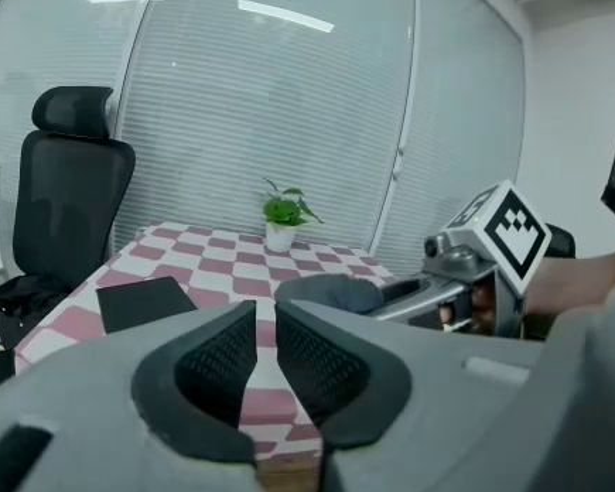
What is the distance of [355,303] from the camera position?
0.577 feet

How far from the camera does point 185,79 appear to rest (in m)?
0.504

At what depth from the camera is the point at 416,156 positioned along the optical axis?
2.763 ft

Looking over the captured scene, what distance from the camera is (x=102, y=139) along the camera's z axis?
1.323ft

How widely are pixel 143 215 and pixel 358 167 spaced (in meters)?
0.858

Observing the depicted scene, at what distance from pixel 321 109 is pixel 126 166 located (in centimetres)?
68.8

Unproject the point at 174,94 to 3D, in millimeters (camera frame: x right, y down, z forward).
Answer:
(-444, -508, 513)

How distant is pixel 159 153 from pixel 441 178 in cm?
121.6

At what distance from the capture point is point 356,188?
834 mm

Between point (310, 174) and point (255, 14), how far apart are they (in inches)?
25.30

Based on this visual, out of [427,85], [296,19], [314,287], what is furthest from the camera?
[427,85]

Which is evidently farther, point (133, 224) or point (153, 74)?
point (133, 224)

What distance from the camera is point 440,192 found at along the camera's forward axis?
95.4 centimetres

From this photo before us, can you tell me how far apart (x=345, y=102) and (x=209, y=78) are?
1.660 ft

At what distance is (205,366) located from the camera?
7.2 centimetres

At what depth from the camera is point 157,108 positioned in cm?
51.6

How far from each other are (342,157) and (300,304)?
765mm

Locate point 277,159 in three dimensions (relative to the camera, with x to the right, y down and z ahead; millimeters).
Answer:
(-100, -307, 706)

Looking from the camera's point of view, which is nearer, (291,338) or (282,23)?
(291,338)

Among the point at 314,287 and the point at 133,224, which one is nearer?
the point at 314,287

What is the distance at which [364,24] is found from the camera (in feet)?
1.868

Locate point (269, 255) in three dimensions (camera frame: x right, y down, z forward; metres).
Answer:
(-0.115, 0.030, 0.648)

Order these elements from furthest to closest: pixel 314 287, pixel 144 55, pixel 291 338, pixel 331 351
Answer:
1. pixel 144 55
2. pixel 314 287
3. pixel 291 338
4. pixel 331 351
